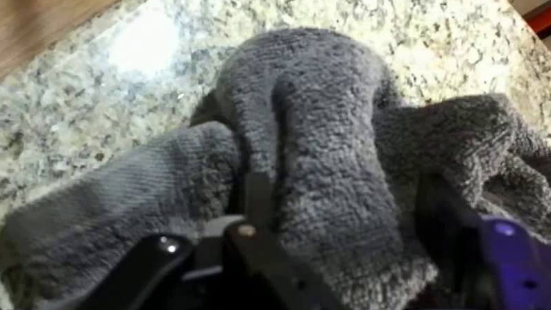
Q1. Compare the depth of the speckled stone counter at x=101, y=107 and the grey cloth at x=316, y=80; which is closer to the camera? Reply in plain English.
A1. That would be the grey cloth.

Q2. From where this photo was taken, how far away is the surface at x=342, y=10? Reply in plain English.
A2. The surface at x=342, y=10 sits about 0.331 metres away.

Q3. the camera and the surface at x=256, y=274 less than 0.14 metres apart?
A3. Yep.

